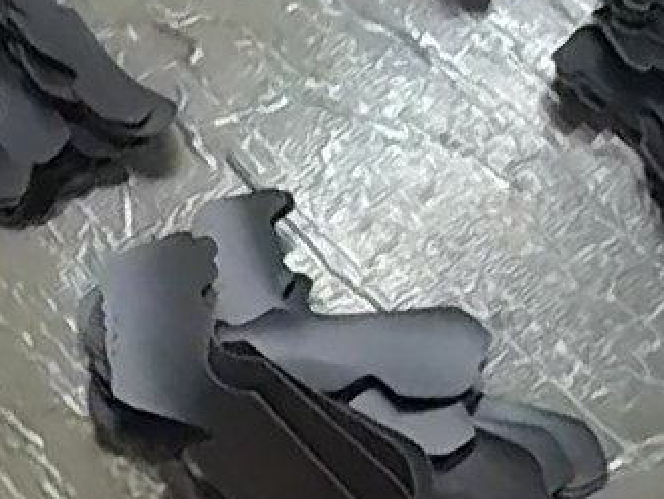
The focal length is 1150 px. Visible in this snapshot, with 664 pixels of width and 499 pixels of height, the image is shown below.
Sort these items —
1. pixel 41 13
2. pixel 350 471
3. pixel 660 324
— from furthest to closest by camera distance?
1. pixel 41 13
2. pixel 660 324
3. pixel 350 471

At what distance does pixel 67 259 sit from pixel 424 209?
15.0 cm

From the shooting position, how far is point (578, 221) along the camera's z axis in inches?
18.93

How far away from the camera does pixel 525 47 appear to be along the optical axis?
0.521 m

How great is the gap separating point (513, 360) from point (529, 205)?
71 millimetres

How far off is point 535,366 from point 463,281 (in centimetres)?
4.4

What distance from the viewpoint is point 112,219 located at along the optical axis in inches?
19.00

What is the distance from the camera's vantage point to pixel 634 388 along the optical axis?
0.445 meters

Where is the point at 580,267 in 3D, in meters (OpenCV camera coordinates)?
(0.101, 0.007, 0.471)

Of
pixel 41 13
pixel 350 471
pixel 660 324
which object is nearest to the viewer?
pixel 350 471

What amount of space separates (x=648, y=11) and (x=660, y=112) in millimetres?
49

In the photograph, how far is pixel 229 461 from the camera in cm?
41.1

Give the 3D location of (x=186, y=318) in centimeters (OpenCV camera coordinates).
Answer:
(-5.3, 2.5, 42.2)

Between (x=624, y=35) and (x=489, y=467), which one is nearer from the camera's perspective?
(x=489, y=467)

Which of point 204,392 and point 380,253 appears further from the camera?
point 380,253

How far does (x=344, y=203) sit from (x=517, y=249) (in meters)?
0.075

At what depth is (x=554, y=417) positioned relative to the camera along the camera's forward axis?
1.423 feet

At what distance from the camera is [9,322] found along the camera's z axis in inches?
18.14

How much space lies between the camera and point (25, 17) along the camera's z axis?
50.6cm

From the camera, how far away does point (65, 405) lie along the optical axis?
443 millimetres

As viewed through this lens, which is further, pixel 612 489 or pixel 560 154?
pixel 560 154

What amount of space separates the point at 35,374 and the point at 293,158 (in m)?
0.141

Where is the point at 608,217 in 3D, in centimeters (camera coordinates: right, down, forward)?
(11.5, -1.4, 48.1)
